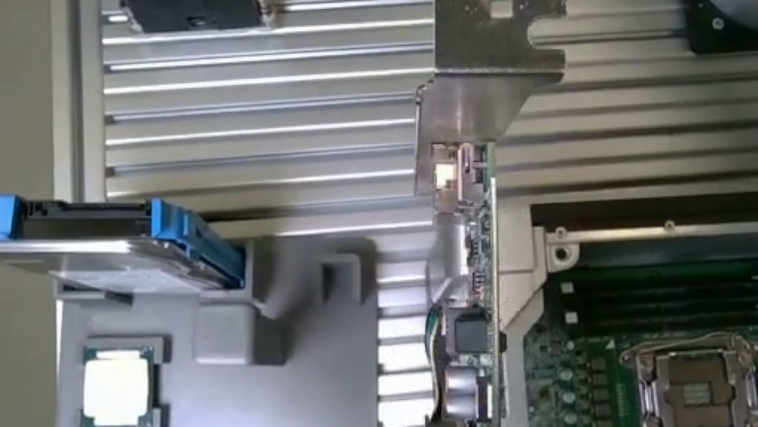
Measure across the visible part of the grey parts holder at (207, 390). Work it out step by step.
Physical size ~ 21.6 cm
Endpoints: (58, 393), (376, 387)
Apparent size = sqrt((376 - 58)**2 + (393 - 387)**2) = 318 px
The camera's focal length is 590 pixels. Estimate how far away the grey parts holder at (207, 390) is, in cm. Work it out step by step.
Depth = focal length * physical size / apparent size = 590 * 21.6 / 318 = 40.1 cm
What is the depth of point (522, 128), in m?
0.444
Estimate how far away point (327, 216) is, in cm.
42.8
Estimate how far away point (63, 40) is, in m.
0.438
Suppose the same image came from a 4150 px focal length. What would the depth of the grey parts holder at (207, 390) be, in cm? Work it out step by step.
Depth = focal length * physical size / apparent size = 4150 * 21.6 / 318 = 281.9 cm
